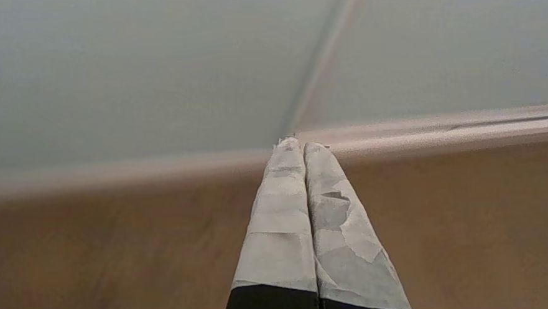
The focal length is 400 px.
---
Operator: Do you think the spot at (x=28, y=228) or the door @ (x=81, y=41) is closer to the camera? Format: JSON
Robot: {"value": "door @ (x=81, y=41)"}
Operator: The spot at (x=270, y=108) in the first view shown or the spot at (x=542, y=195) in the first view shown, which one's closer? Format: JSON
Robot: {"value": "spot at (x=270, y=108) in the first view shown"}
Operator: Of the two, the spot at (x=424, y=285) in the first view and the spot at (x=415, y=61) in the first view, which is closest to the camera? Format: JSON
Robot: {"value": "spot at (x=415, y=61) in the first view"}
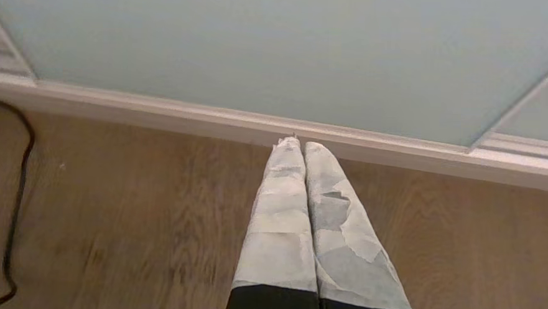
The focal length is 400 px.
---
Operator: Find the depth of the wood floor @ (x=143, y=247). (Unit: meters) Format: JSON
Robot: {"value_m": 0.694}
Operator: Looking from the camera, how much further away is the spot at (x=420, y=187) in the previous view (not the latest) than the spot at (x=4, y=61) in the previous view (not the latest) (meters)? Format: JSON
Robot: {"value_m": 0.544}
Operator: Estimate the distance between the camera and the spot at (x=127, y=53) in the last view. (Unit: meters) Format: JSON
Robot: {"value_m": 0.656}
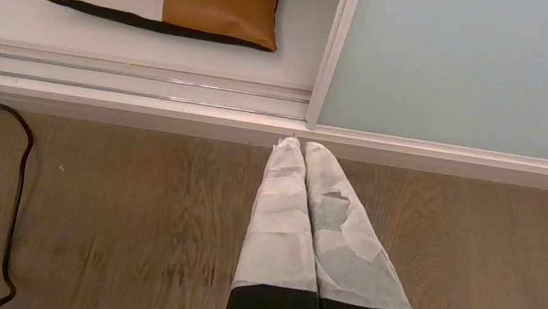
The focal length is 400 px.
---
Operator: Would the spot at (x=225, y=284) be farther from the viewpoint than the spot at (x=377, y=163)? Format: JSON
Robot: {"value": false}
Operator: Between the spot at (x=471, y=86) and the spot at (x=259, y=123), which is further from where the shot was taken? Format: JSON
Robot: {"value": "spot at (x=259, y=123)"}
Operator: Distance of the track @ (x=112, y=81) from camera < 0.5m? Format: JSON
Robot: {"value": false}
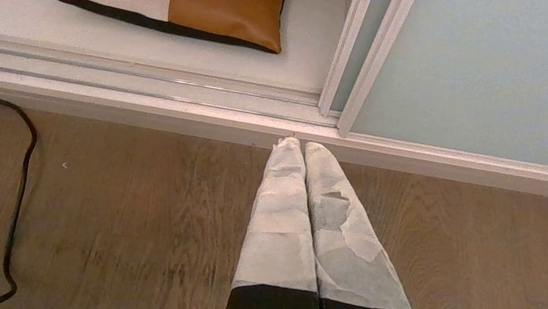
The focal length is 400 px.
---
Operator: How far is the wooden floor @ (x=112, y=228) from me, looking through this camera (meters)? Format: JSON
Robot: {"value_m": 0.706}
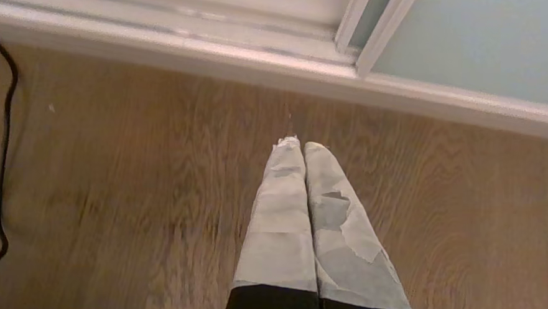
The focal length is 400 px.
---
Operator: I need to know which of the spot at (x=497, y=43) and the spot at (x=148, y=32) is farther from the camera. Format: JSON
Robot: {"value": "spot at (x=148, y=32)"}
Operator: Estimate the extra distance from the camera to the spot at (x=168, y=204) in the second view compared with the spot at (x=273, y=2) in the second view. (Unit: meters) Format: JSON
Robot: {"value_m": 0.200}
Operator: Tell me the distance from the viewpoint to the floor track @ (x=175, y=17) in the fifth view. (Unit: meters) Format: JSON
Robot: {"value_m": 0.678}
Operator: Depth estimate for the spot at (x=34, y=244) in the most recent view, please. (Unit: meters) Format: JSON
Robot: {"value_m": 0.617}
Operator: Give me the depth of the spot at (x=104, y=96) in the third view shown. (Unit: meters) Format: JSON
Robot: {"value_m": 0.752}
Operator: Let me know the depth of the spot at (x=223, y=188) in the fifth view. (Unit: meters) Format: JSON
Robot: {"value_m": 0.672}
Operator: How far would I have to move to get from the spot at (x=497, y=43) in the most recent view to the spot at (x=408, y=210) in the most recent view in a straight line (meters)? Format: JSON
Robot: {"value_m": 0.292}
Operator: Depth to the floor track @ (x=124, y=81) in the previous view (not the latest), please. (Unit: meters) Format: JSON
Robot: {"value_m": 0.771}
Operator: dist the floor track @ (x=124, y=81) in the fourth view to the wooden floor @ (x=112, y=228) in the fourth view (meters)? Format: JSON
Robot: {"value_m": 0.280}
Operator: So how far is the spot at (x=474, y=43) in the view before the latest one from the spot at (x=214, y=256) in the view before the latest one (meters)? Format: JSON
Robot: {"value_m": 0.524}
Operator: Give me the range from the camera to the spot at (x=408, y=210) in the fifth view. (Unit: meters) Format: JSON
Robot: {"value_m": 0.697}
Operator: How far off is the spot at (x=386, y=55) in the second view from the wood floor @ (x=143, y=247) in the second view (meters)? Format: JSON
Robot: {"value_m": 0.510}
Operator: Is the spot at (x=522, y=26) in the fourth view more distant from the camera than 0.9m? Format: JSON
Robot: {"value": false}
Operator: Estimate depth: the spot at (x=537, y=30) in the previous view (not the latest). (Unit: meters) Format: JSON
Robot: {"value_m": 0.529}
